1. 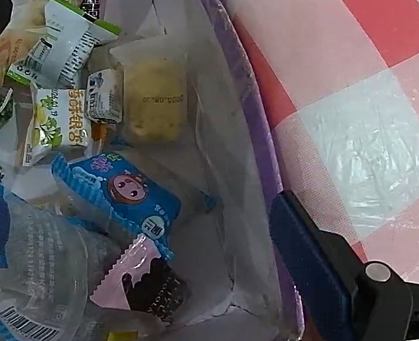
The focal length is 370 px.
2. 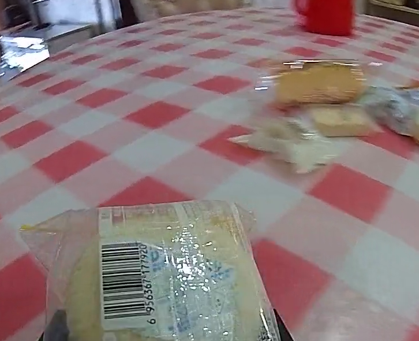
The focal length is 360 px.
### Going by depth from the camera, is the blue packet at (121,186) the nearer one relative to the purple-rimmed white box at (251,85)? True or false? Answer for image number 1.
false

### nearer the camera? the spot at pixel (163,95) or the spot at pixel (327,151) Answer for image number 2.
the spot at pixel (327,151)

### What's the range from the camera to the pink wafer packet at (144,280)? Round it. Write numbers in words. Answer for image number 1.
seventeen centimetres

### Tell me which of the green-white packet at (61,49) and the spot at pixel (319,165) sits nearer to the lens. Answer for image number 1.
the spot at pixel (319,165)

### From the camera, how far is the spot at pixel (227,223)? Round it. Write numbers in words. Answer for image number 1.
twenty-two centimetres

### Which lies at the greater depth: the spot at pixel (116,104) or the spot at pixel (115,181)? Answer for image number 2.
the spot at pixel (116,104)

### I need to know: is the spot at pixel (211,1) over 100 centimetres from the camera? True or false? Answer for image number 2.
true

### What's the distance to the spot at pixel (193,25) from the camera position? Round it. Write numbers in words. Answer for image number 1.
twenty centimetres

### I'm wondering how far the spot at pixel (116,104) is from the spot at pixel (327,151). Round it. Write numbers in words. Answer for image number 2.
twenty-five centimetres

